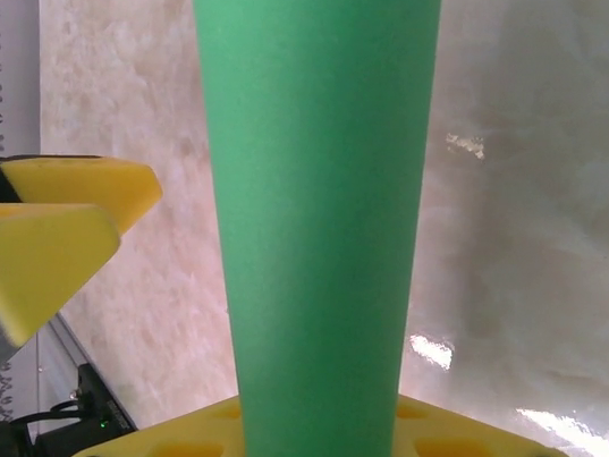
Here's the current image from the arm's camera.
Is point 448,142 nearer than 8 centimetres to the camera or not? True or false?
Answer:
False.
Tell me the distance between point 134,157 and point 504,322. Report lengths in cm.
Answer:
30.2 centimetres.
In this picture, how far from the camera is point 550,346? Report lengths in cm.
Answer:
13.8 centimetres.
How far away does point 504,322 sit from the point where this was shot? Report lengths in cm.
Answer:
14.8 centimetres.
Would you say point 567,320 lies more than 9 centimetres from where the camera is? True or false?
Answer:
True.
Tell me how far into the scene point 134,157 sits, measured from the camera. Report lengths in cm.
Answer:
35.6 centimetres.
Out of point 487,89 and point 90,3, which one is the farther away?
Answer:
Point 90,3.
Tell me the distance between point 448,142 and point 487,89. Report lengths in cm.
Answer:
2.2 centimetres.
